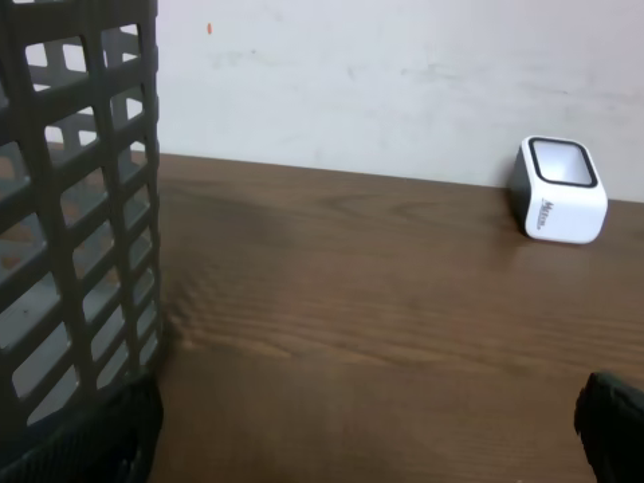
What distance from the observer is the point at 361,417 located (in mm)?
277

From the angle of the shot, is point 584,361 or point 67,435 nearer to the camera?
point 67,435

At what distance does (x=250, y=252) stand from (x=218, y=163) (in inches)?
8.63

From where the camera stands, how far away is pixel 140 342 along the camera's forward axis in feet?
0.76

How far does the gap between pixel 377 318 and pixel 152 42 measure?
253 mm

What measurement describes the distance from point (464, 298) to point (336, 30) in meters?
0.35

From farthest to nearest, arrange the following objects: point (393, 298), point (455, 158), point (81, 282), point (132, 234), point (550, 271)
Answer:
1. point (455, 158)
2. point (550, 271)
3. point (393, 298)
4. point (132, 234)
5. point (81, 282)

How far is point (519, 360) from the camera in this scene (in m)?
0.33

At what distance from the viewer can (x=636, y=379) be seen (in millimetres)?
314

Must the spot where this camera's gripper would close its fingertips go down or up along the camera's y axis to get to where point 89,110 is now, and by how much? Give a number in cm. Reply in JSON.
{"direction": "up", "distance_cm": 8.6}

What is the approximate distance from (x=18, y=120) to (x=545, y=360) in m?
0.35

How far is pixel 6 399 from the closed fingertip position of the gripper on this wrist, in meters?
0.11

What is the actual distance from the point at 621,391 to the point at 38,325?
167 mm

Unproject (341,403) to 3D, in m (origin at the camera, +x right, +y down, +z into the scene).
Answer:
(0.013, 0.106, 0.285)

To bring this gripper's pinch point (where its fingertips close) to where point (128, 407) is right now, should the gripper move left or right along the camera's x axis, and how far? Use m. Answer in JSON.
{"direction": "left", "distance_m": 0.046}

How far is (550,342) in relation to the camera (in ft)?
1.13

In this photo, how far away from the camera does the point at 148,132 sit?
0.19m

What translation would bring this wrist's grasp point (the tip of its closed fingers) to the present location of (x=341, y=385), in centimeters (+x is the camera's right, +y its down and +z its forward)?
(0.5, 6.5, 20.3)

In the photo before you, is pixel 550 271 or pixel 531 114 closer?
pixel 550 271

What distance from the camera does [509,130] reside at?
0.56 metres

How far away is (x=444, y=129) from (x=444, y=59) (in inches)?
3.46

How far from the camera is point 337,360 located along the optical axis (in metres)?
0.32

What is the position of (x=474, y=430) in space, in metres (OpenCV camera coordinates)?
(0.099, 0.122, 0.272)

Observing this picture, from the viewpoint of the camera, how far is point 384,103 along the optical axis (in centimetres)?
55.4

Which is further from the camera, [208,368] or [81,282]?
[208,368]

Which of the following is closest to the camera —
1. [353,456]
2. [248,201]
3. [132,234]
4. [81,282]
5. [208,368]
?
[81,282]

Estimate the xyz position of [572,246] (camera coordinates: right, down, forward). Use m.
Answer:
(0.292, 0.005, 0.479)
